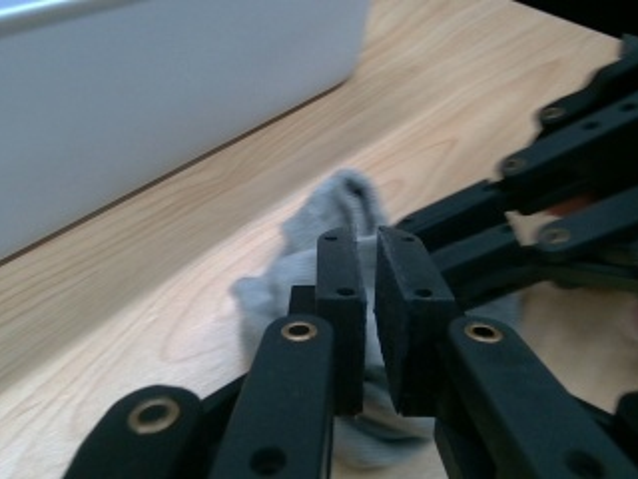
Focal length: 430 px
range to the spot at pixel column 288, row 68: 201 millimetres.
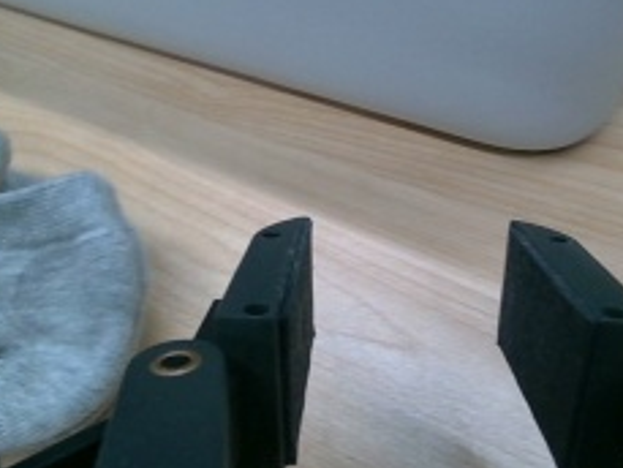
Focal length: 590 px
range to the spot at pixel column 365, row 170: 179 millimetres.
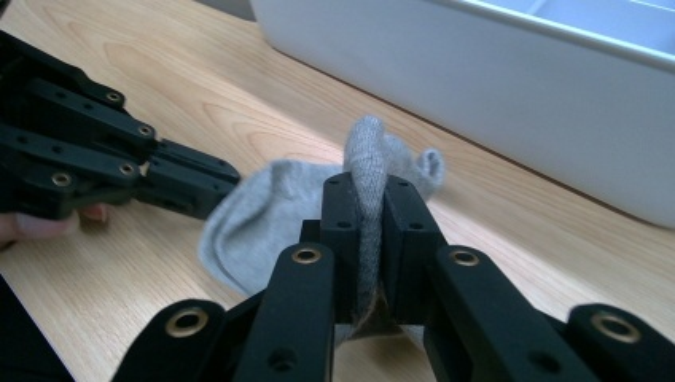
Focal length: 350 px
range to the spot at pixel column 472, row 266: 65 millimetres.
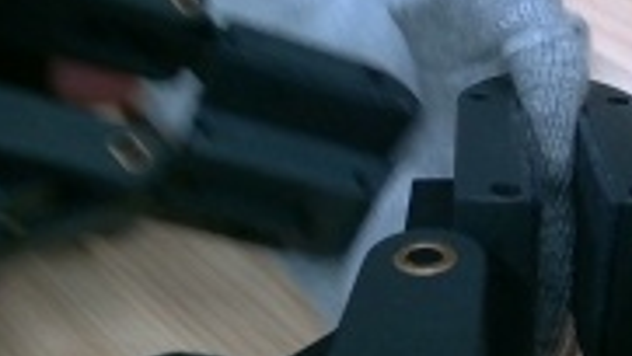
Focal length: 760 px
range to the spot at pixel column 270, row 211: 116 millimetres.
